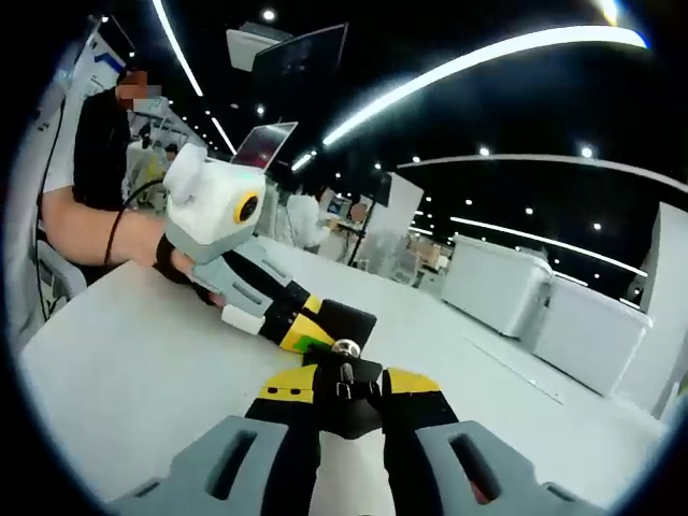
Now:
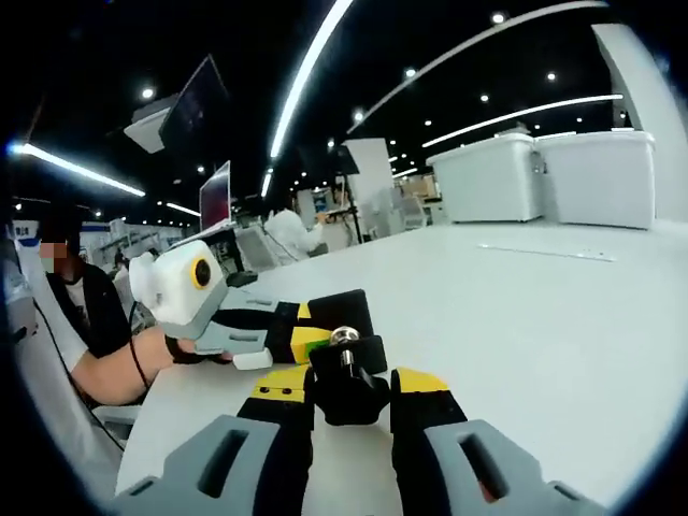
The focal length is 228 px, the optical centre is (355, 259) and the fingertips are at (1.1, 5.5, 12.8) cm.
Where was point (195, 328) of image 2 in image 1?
[205, 253]
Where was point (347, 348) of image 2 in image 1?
[349, 362]
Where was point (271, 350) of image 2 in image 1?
[266, 321]
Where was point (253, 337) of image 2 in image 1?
[256, 298]
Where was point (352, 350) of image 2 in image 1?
[352, 366]
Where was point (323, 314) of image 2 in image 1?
[333, 318]
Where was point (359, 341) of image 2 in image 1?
[358, 360]
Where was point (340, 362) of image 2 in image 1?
[340, 373]
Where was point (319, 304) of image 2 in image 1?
[335, 308]
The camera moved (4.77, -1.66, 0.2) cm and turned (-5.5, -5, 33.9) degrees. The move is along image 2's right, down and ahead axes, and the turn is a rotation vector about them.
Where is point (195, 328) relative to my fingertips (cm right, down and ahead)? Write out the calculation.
In image 1: (205, 253)
Lens distortion: too large to triangulate
Depth ≈ 14.2 cm
Right of the camera ≈ -12.7 cm
Down from the camera ≈ 5.5 cm
From the fingertips = (right, down, depth) - fingertips = (-12.7, 5.5, 14.2) - (1.1, 5.5, 12.8) = (-13.8, 0.0, 1.4) cm
Between the fingers? no
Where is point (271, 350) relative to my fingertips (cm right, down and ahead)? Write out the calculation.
In image 1: (266, 321)
Lens distortion: too large to triangulate
Depth ≈ 16.0 cm
Right of the camera ≈ -6.6 cm
Down from the camera ≈ 7.2 cm
From the fingertips = (right, down, depth) - fingertips = (-6.6, 7.2, 16.0) - (1.1, 5.5, 12.8) = (-7.7, 1.7, 3.2) cm
Between the fingers? no
